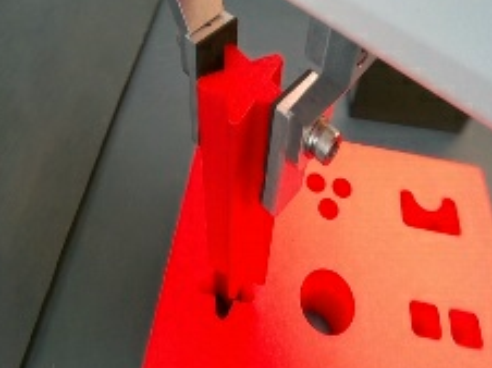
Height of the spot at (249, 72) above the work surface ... 17.5 centimetres
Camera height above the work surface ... 25.5 centimetres
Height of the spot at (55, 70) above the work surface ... 5.6 centimetres
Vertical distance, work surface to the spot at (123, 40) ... 2.3 centimetres
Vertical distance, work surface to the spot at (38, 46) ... 7.1 centimetres
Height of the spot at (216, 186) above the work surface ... 14.5 centimetres
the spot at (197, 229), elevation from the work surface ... 5.0 centimetres
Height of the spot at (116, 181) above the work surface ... 0.0 centimetres
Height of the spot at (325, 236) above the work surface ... 5.1 centimetres
